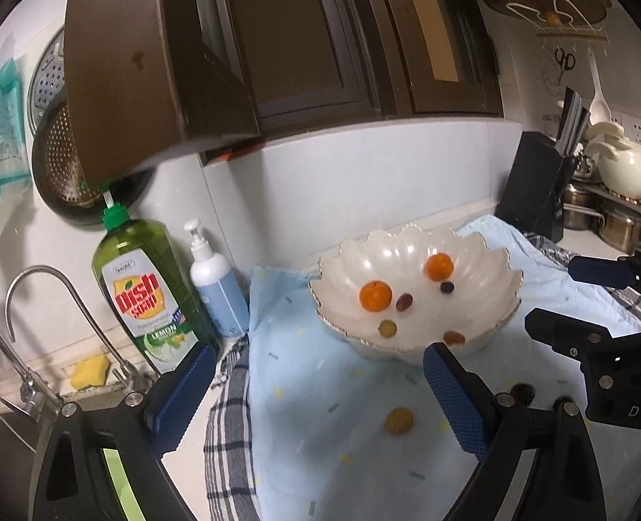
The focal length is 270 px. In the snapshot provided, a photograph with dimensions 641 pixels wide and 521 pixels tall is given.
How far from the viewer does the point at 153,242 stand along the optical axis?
0.258m

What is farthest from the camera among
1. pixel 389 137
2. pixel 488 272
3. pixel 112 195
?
pixel 389 137

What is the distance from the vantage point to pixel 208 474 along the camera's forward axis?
18.9cm

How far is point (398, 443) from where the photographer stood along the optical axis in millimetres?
198

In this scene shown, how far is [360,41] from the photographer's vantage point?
0.429 meters

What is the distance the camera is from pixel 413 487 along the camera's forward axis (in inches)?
6.07

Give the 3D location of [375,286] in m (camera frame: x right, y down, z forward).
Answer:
(0.075, 0.035, 0.360)

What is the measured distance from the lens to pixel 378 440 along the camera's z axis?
0.673 feet

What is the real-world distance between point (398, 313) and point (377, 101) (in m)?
0.442

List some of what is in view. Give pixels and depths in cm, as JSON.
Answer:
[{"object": "light blue cloth", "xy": [322, 473], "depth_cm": 18.3}, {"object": "white scalloped bowl", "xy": [491, 260], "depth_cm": 33.5}, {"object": "yellow-green fruit", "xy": [399, 421], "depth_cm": 20.4}]

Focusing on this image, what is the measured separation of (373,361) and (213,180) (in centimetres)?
31.8

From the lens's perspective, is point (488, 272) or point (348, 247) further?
point (348, 247)

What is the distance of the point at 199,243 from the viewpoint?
12.62 inches

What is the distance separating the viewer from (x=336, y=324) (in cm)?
29.9

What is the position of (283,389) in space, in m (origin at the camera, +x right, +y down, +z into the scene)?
(-0.043, 0.148, 0.280)

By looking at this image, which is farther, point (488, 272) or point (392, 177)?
point (392, 177)

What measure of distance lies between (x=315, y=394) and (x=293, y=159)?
0.315 meters

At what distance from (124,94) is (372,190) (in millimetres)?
406
